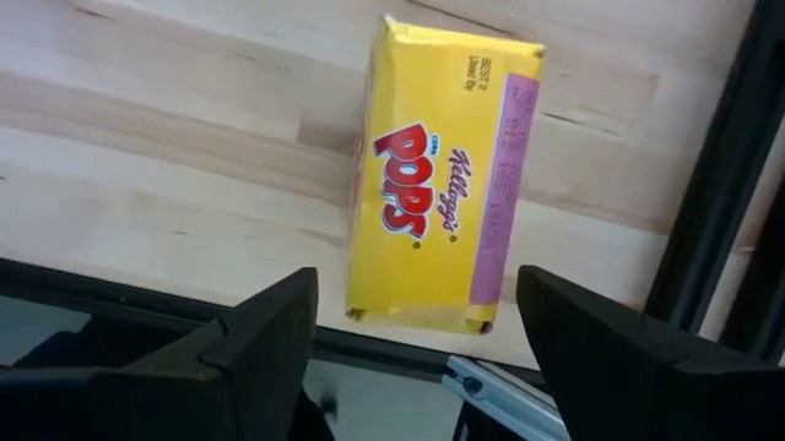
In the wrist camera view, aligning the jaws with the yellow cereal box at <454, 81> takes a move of 0.4cm right and 5.3cm up.
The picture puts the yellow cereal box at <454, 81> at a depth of 9.0cm.
